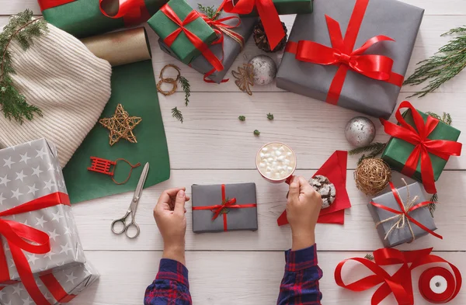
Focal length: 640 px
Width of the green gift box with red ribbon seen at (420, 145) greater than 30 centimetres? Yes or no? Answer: No.
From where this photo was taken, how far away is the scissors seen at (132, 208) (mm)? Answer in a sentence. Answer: The camera is separated from the scissors seen at (132, 208) by 1384 millimetres.
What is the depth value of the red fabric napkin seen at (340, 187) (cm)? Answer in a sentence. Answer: Relative to the camera, the red fabric napkin seen at (340, 187) sits at a depth of 138.5 centimetres.
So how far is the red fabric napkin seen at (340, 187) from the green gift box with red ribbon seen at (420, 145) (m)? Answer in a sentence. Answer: Between the red fabric napkin seen at (340, 187) and the green gift box with red ribbon seen at (420, 145), the distance is 0.192 metres.
